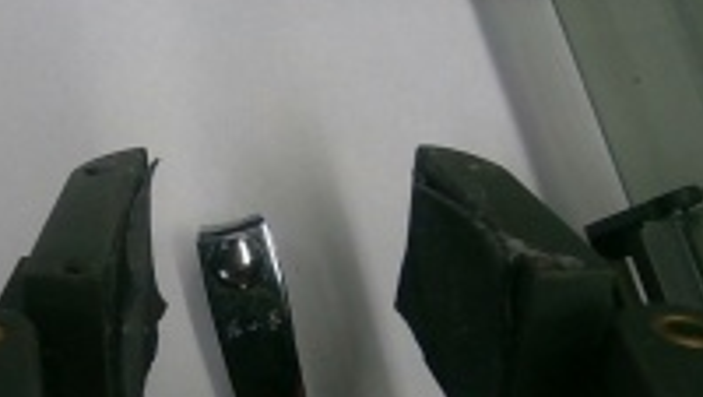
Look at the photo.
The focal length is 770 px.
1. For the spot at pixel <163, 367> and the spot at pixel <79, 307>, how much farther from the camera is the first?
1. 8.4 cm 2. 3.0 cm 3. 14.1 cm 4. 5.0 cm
4
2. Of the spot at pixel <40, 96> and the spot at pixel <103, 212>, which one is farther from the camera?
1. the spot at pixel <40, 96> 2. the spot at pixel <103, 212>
1
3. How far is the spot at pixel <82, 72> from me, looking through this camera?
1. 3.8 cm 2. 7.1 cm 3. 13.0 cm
3
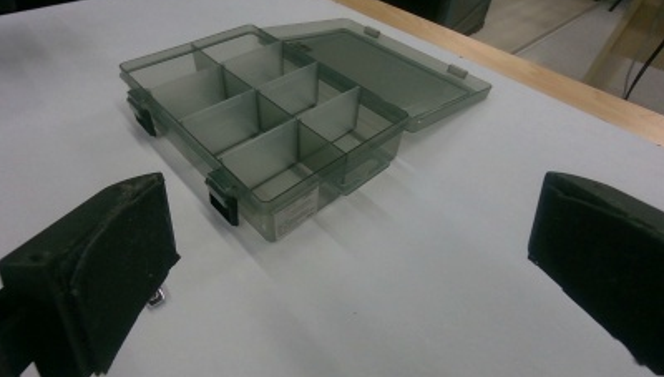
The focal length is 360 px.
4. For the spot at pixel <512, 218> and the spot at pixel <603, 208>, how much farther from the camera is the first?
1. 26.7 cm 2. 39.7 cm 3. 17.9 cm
3
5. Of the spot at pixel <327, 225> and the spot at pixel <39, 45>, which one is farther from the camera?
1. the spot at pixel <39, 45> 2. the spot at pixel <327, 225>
1
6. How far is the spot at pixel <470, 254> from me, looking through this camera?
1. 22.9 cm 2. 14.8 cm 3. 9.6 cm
1
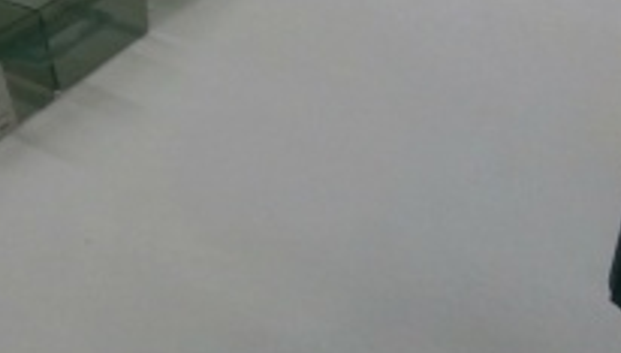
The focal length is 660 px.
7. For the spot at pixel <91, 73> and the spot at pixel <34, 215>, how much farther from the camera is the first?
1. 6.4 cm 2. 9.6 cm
1
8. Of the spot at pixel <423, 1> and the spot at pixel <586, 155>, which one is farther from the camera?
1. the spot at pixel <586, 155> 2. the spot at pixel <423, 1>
2
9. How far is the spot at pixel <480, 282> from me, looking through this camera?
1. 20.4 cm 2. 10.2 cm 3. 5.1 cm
1
